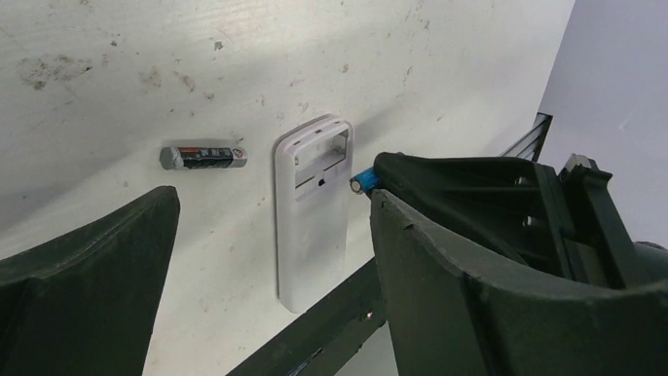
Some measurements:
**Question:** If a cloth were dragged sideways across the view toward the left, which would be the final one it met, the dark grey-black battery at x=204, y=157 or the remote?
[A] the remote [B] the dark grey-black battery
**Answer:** [B] the dark grey-black battery

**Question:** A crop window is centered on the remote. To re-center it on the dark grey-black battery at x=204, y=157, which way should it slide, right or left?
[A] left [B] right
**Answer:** [A] left

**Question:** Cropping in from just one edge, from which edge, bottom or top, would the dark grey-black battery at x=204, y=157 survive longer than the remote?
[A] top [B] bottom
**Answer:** [B] bottom

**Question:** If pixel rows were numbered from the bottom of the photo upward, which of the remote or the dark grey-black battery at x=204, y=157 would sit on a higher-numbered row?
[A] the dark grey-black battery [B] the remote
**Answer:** [A] the dark grey-black battery

